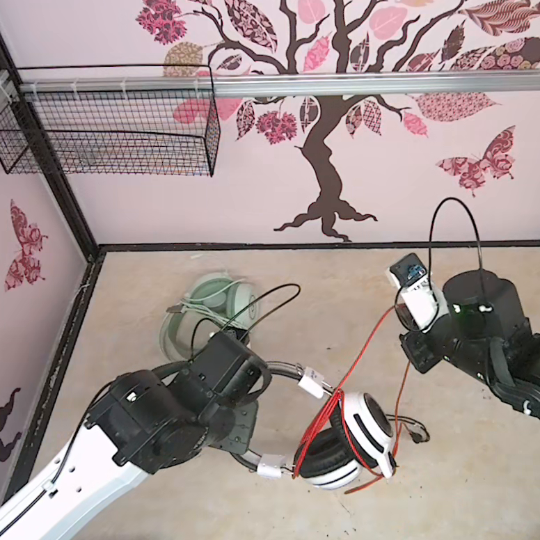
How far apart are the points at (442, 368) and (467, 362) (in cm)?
48.0
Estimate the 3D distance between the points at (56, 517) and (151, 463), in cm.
8.2
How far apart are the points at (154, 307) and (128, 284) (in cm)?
9.8
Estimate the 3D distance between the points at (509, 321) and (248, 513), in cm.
56.9
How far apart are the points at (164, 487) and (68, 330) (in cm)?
46.5
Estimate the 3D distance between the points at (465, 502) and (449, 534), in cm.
6.2
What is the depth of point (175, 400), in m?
0.460
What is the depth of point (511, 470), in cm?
88.3
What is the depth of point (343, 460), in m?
0.640
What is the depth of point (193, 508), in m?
0.855
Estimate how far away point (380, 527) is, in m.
0.827
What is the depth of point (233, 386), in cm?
51.7
